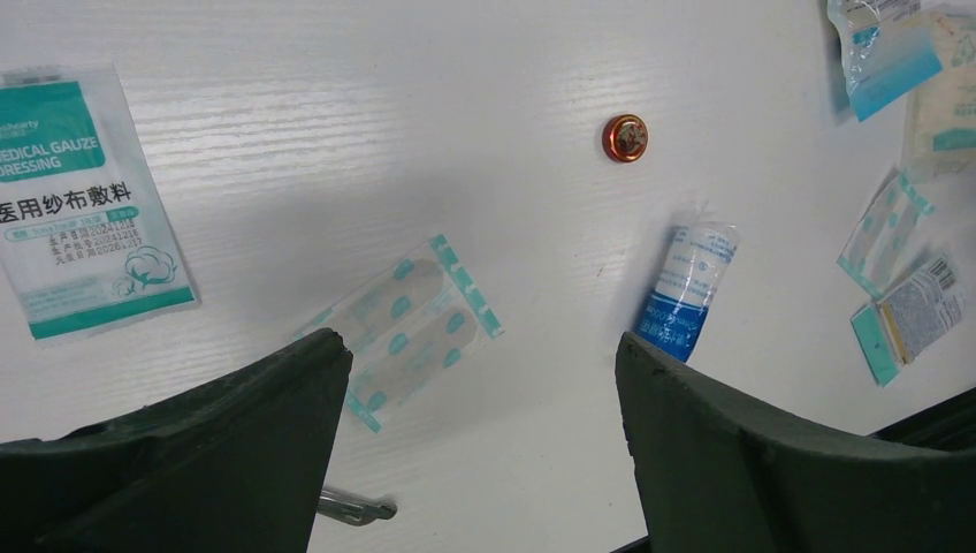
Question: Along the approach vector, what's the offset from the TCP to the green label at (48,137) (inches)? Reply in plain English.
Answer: Only counting the approach direction, the green label at (48,137) is forward of the fingertip plane by 3.0 in.

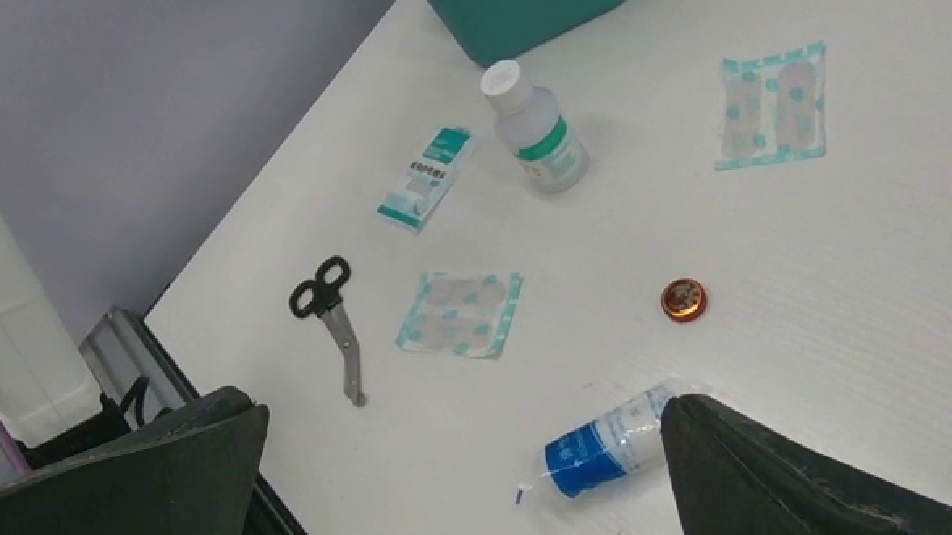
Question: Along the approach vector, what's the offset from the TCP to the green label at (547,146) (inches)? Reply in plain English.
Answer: Only counting the approach direction, the green label at (547,146) is forward of the fingertip plane by 12.0 in.

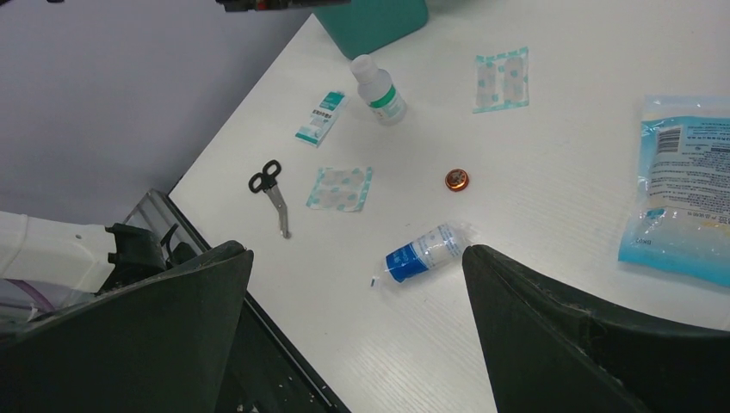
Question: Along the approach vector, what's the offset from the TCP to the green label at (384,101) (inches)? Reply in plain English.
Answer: Only counting the approach direction, the green label at (384,101) is forward of the fingertip plane by 12.6 in.

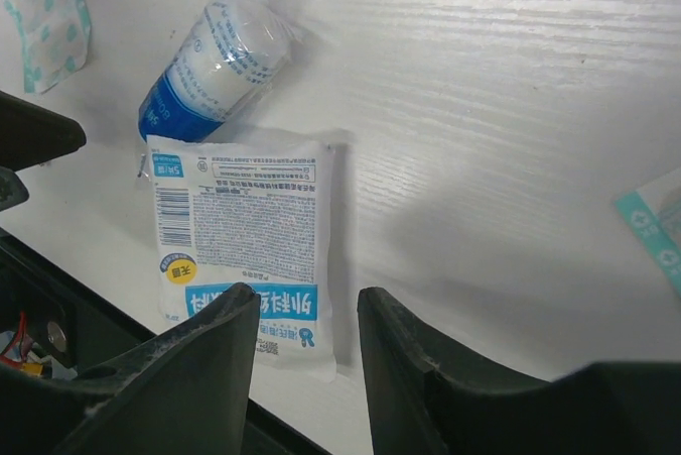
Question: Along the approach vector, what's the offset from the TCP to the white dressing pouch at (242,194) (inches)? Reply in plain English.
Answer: Only counting the approach direction, the white dressing pouch at (242,194) is forward of the fingertip plane by 2.2 in.

